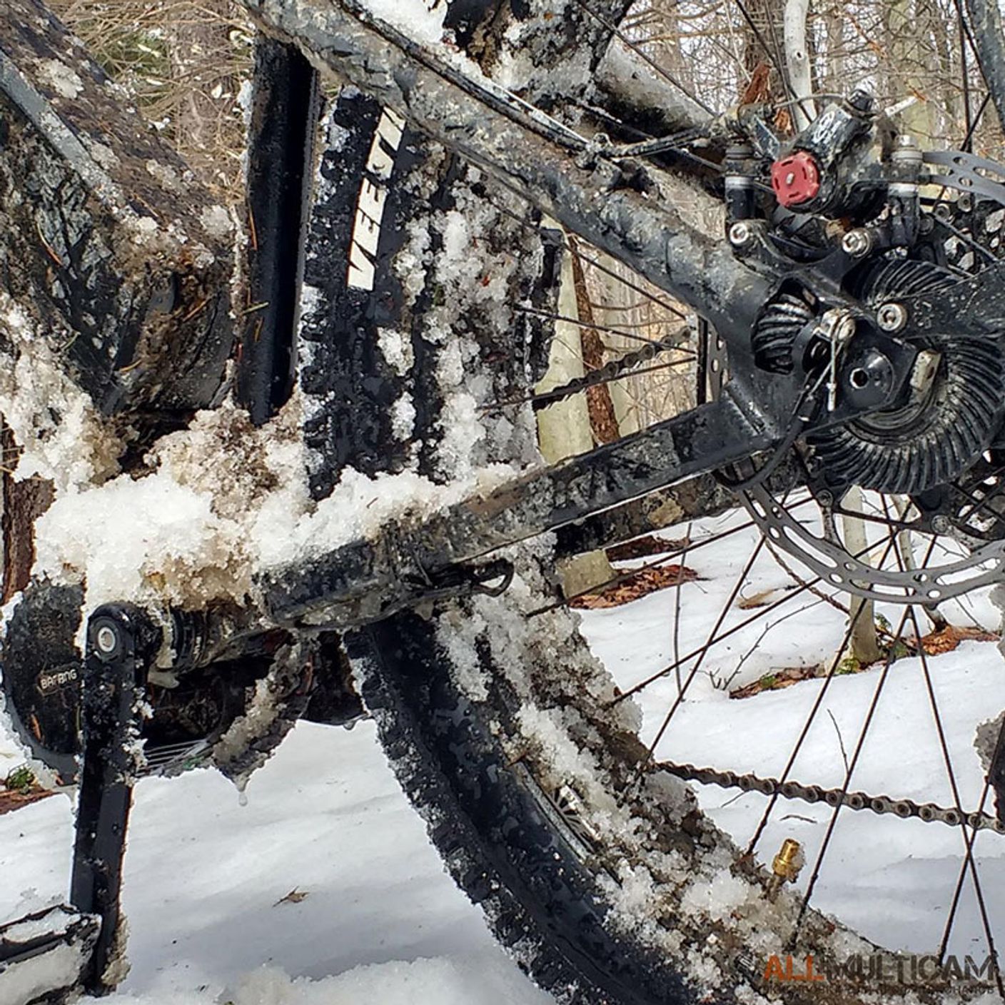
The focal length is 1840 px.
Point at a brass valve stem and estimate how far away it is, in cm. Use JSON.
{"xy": [786, 865], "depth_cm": 92.7}
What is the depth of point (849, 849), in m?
1.084
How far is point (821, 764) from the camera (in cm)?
136.2
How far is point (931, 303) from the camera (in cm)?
73.1
